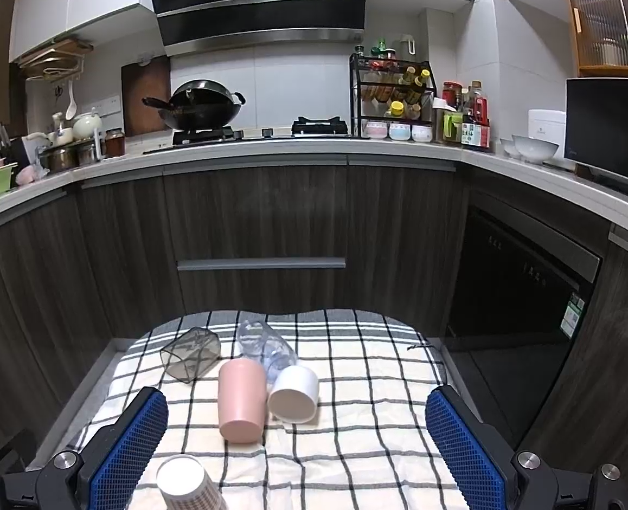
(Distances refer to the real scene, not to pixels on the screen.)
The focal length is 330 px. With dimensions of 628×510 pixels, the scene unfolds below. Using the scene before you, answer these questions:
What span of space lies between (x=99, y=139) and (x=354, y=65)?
119.3 centimetres

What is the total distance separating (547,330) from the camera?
58.9cm

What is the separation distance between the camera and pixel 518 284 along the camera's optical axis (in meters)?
0.718

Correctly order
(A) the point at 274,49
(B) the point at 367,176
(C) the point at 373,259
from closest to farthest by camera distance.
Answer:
(B) the point at 367,176 < (C) the point at 373,259 < (A) the point at 274,49

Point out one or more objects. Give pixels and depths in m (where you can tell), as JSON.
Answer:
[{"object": "dishwasher", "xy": [513, 282], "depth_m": 0.743}, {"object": "white cup", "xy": [294, 394], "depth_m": 0.407}, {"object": "clear glass", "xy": [266, 343]}, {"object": "pink cup", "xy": [241, 400], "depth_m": 0.393}, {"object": "smoky square cup", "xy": [189, 353], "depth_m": 0.520}]

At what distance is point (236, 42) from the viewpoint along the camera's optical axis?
1255 mm

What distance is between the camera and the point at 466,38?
109.3 cm

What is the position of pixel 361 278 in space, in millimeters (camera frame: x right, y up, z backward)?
(163, -79, -1141)

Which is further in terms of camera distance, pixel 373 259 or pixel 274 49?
pixel 274 49

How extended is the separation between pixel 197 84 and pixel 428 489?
1.296 metres

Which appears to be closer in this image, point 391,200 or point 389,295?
point 391,200

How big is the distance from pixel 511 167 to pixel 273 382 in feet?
2.326

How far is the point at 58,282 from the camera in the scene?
0.893 metres

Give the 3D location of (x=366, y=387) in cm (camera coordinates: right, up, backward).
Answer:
(8.6, -20.7, -49.4)

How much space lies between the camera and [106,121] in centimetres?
138.0

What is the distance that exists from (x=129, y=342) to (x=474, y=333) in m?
1.335

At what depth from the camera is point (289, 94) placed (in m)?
1.422

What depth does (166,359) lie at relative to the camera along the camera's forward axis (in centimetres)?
54.4
